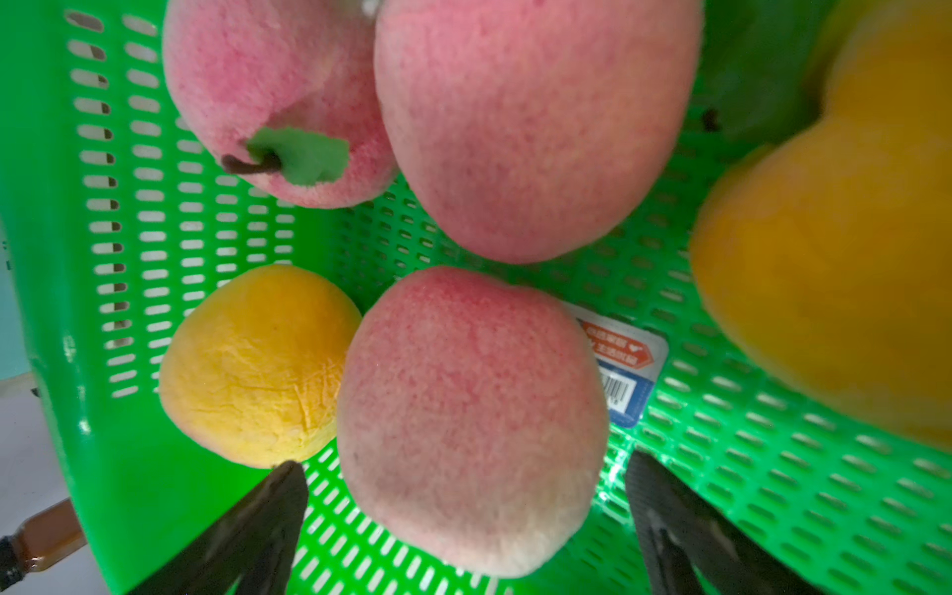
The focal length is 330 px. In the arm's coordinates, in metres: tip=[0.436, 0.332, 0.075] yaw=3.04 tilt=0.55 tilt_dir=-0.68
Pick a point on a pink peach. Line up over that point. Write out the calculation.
Pink peach: at (464, 392)
Spot straight below the gripper: (466, 476)
Offset right in the image ≈ 0.007 m
Offset up in the image ≈ 0.033 m
Image right, in the arm's axes = (cos(yaw), sin(yaw)) = (cos(3.04), sin(3.04)) = (-0.995, 0.101)
Image up, in the arm's axes = (-sin(yaw), cos(yaw)) = (-0.101, -0.995)
Move = offset right × image right + offset up × image up = 0.007 × (-0.995, 0.101) + 0.033 × (-0.101, -0.995) = (-0.010, -0.032) m
Goal = tip + move = (0.436, 0.332) + (-0.010, -0.032) = (0.426, 0.300) m
Distance to move = √((-0.010)² + (-0.032)²) = 0.034 m
Lined up before the move (within 0.02 m)? 0.034 ≥ 0.02, so no
